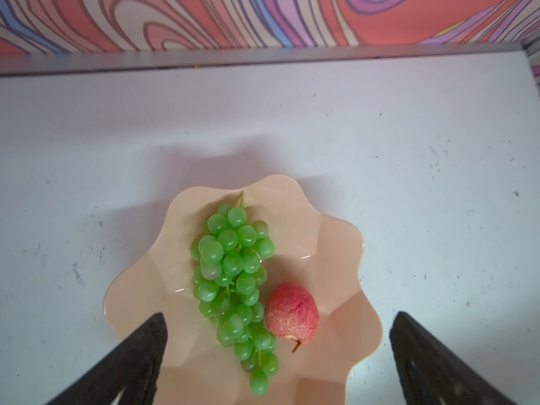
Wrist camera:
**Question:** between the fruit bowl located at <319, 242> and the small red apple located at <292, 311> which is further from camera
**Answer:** That's the fruit bowl.

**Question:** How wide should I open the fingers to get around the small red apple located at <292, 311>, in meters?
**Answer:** Close to 0.056 meters.

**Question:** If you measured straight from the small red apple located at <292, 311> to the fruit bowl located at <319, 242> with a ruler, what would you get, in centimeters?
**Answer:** Looks like 7.7 centimeters.

